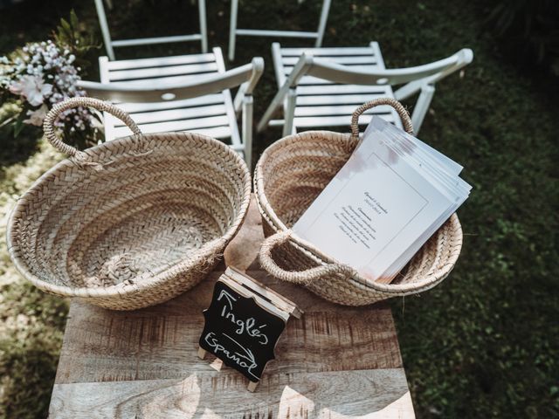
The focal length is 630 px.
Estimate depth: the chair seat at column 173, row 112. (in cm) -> 151.5 cm
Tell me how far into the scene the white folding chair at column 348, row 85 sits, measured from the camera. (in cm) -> 163.8 cm
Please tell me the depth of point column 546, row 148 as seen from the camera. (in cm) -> 206.9 cm
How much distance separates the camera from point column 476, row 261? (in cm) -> 179.9 cm
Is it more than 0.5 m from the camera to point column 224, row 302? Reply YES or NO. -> YES
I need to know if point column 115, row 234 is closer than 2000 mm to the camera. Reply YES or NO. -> YES
